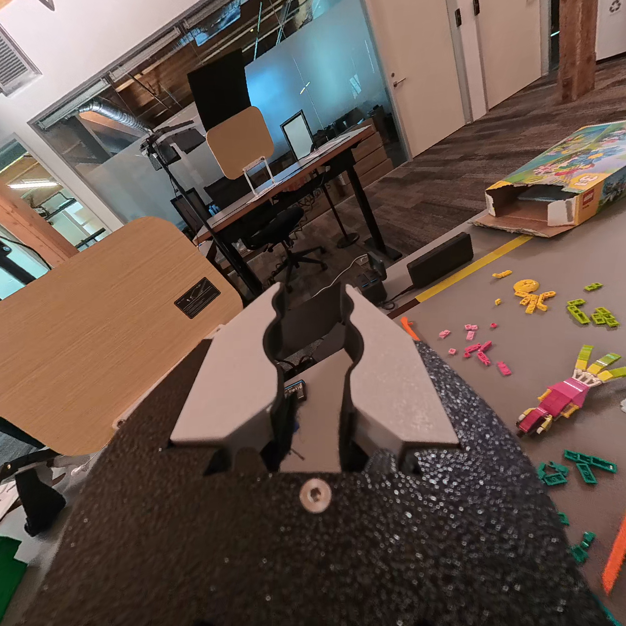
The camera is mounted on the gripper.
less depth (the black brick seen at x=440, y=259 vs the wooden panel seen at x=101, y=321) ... The wooden panel
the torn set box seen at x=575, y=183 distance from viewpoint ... 0.46 metres
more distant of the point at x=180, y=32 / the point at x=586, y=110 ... The point at x=180, y=32
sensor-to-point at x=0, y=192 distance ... 1.94 metres
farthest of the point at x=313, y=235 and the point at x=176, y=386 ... The point at x=313, y=235
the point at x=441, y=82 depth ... 3.45 metres
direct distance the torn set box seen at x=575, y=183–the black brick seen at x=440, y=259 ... 0.25 metres
